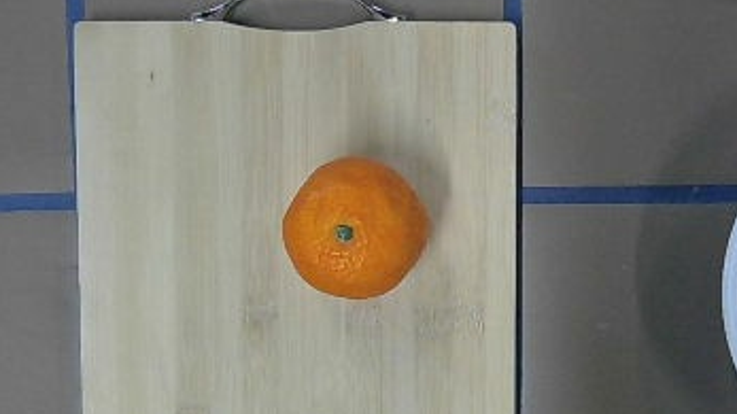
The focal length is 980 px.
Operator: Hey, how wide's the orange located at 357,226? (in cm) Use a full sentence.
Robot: A gripper closing on the orange located at 357,226 needs an opening of about 6.7 centimeters.
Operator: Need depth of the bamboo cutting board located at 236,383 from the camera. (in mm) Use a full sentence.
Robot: The bamboo cutting board located at 236,383 sits 550 millimeters from the camera.
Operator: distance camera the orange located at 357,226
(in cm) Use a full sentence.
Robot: From the lens, the orange located at 357,226 is about 47.3 centimeters away.
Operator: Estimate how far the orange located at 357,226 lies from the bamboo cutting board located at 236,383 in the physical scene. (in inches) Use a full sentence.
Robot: The 3D distance between the bamboo cutting board located at 236,383 and the orange located at 357,226 comes to 5.5 inches.
